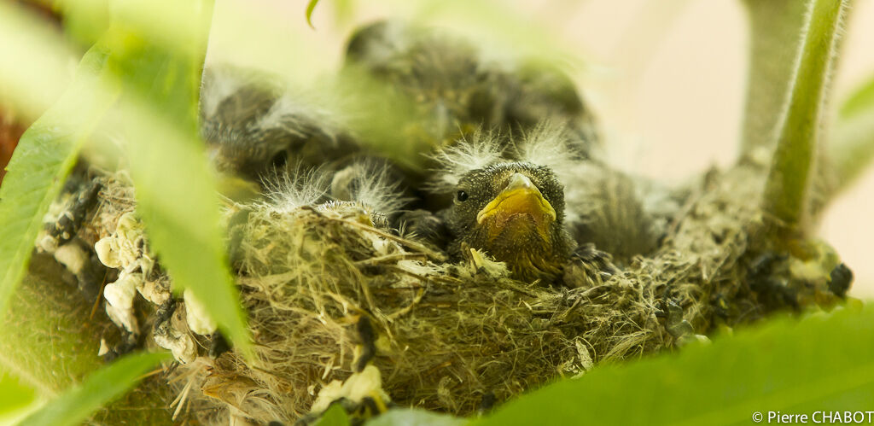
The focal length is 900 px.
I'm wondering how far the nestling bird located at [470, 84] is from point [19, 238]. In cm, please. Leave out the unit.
9.6
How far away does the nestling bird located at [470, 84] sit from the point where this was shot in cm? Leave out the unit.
16.5
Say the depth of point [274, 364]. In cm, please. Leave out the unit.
10.9
